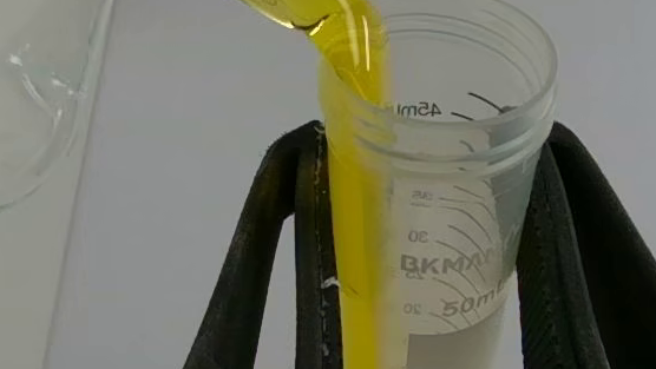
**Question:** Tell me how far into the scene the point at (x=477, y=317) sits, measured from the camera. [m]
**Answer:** about 0.124 metres

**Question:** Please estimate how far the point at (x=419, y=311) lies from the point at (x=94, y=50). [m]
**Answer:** about 0.304 metres

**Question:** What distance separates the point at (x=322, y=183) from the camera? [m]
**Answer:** about 0.118 metres

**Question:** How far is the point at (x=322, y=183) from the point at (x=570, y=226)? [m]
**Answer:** about 0.037 metres

